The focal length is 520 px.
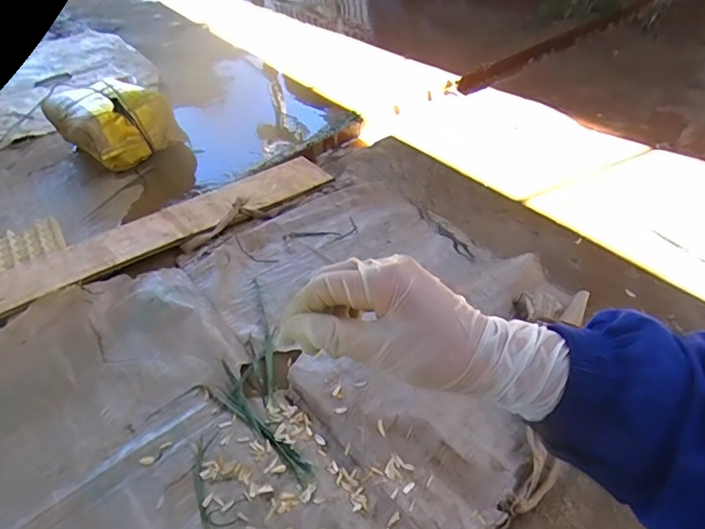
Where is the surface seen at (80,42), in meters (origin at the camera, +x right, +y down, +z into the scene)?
(-1.257, -1.022, 2.405)

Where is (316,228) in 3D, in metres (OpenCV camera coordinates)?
(-0.087, -0.088, 1.264)

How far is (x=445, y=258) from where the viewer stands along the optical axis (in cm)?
113.7

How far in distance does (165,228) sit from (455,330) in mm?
1110

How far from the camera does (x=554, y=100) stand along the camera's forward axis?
62.65 inches

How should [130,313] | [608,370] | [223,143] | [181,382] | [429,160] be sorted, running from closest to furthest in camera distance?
1. [608,370]
2. [181,382]
3. [130,313]
4. [429,160]
5. [223,143]

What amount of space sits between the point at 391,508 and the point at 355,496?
0.187 ft

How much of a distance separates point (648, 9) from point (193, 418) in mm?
2353

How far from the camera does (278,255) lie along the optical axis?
3.941 feet

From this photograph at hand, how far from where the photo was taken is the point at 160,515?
771mm

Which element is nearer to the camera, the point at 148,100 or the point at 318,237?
the point at 318,237

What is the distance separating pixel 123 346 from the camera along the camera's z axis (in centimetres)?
101.1

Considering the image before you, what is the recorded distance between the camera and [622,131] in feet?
4.69

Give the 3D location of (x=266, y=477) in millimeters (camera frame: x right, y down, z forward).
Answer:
(-131, 325, 796)

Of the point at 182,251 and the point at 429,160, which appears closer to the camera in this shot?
the point at 182,251

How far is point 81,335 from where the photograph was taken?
1012 mm

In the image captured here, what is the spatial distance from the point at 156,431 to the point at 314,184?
2.439ft

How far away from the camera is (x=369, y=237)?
122.7cm

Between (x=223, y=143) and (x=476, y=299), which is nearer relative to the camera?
(x=476, y=299)

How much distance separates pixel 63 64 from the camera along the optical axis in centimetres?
222.3

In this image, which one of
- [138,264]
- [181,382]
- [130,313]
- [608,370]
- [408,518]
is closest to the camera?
[608,370]

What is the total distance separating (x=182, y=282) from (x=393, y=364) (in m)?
0.93

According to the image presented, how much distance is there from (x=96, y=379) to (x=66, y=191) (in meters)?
0.78
